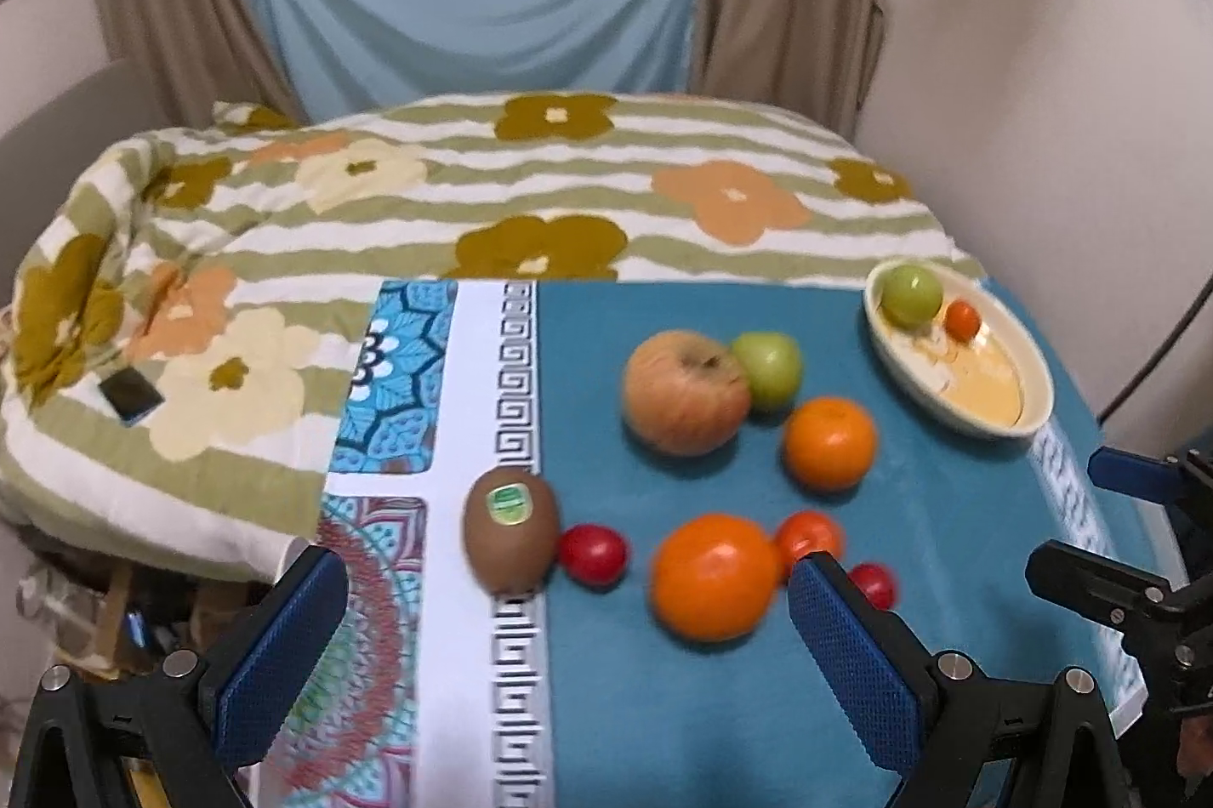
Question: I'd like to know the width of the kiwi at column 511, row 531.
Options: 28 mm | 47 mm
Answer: 47 mm

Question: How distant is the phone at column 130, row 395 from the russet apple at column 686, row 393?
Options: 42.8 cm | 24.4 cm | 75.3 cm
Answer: 75.3 cm

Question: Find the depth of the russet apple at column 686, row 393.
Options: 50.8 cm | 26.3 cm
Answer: 26.3 cm

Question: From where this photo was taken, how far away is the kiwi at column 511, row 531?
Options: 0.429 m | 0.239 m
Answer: 0.239 m

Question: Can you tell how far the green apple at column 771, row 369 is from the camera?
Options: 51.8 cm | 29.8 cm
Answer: 29.8 cm

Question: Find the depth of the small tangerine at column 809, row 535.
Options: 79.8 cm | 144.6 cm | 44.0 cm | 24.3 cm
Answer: 24.3 cm

